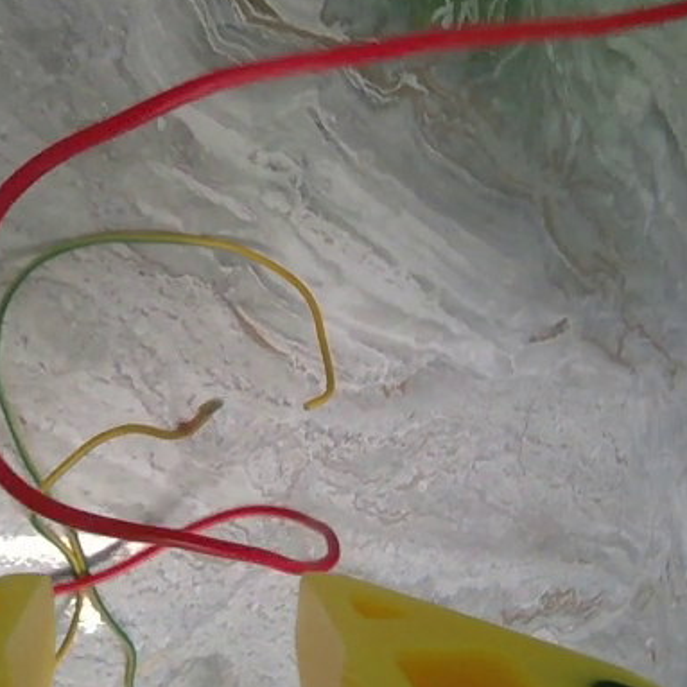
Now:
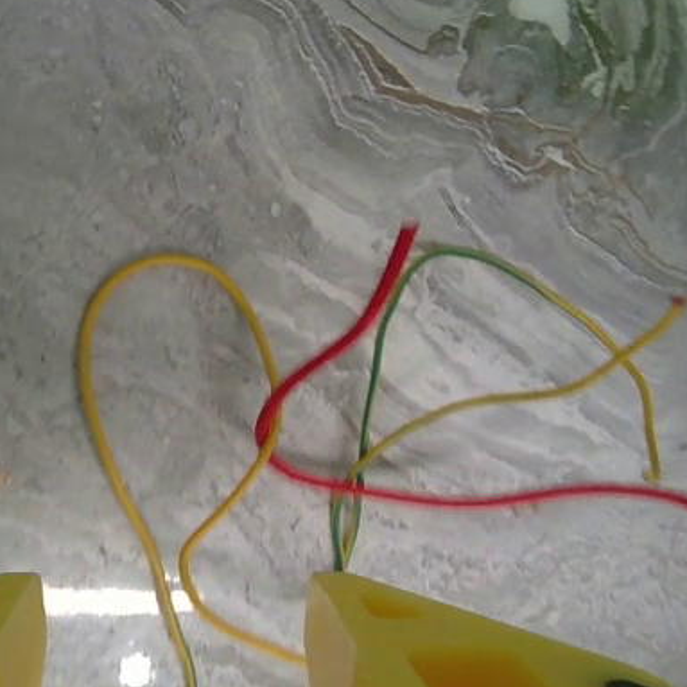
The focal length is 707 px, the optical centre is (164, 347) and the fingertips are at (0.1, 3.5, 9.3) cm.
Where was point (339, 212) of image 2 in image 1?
[219, 127]
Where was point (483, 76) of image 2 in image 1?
[343, 8]
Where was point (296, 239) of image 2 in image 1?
[181, 150]
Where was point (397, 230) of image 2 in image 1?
[271, 144]
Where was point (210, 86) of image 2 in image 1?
[99, 14]
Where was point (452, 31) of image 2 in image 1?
out of view
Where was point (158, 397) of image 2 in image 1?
[65, 287]
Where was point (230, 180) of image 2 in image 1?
[119, 98]
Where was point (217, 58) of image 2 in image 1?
out of view
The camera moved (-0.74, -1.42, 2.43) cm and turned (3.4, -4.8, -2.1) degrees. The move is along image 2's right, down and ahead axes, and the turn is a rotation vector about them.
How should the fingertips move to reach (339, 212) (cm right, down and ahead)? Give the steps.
In image 1: (219, 127)
Lens distortion: small
Without the rotation = (219, 127) rotated by (-3.4, 4.8, 2.1) degrees = (285, 173)
Shift in x = 285 - 339 = -54 px
Pixels from centre = 285 - 164 = 121 px
Depth = (focal length × move right - pixels from centre × move ahead) / shift = (707 × (-0.74) - 121 × 2.43) / (-54) = (-523.18 - 294.03) / (-54) = -817.21 / (-54) = 15.1 cm
Right of the camera = (x - centre x) × depth / focal length = (339 - 164) × 15.1 / 707 = 3.7 cm
Down from the camera = (y - centre y) × depth / focal length = (212 - 347) × 15.1 / 707 = -2.9 cm
Offset = (right, down, depth) - fingertips = (3.7, -2.9, 15.1) - (0.1, 3.5, 9.3) = (3.6, -6.4, 5.8) cm
Between the fingers? no
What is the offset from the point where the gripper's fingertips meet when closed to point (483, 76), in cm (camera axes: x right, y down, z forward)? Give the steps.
In image 1: (343, 8)
Lens distortion: small
Without the rotation = (343, 8) rotated by (-3.4, 4.8, 2.1) degrees = (414, 58)
Shift in x = 414 - 483 = -69 px
Pixels from centre = 414 - 164 = 250 px
Depth = (focal length × move right - pixels from centre × move ahead) / shift = (707 × (-0.74) - 250 × 2.43) / (-69) = (-523.18 - 607.5) / (-69) = -1130.68 / (-69) = 16.4 cm
Right of the camera ≈ 7.5 cm
Down from the camera ≈ -6.4 cm
Offset = (right, down, depth) - fingertips = (7.5, -6.4, 16.4) - (0.1, 3.5, 9.3) = (7.4, -9.9, 7.1) cm
Between the fingers? no
